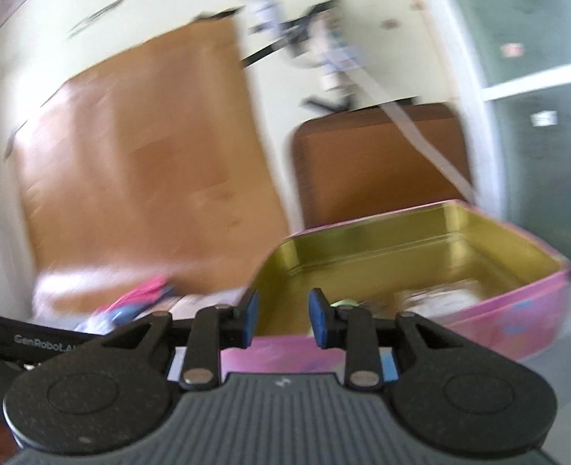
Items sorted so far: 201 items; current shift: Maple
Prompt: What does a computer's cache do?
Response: A cache keeps often-used data close at hand so the computer can get to it faster.

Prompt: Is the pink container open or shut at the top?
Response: Open at the top

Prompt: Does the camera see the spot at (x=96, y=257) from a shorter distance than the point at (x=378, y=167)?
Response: No.

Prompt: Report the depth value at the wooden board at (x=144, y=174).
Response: 503 mm.

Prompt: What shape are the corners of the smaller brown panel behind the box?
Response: Rounded

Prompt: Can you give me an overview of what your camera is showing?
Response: My black gripper is at the bottom of the view, in front of a pink box with a yellowish inside that holds a few blurry items. Behind it are brown panels against a pale wall, with a glassy panel on the right. Some blurry pink and white things lie on the left.

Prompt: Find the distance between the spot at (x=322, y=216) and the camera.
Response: 489 mm.

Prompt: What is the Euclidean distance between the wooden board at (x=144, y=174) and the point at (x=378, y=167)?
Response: 443 mm.

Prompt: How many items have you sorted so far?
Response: I have sorted 201 items so far.

